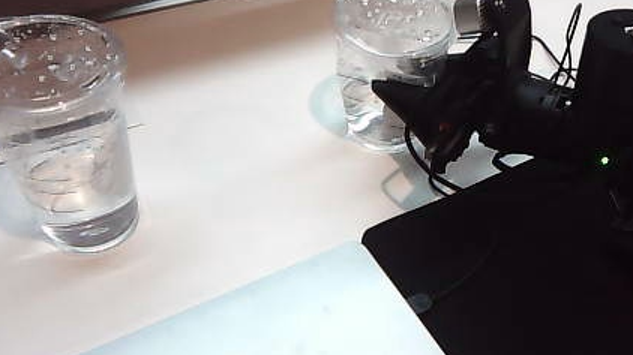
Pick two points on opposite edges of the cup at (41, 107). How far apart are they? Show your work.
True size ~ 15.7 cm
Edges: (34, 15), (53, 242)
Apparent size = sqrt((53 - 34)**2 + (242 - 15)**2) = 228 px
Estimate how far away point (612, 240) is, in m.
0.553
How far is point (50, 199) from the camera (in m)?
0.447
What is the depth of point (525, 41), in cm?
51.3
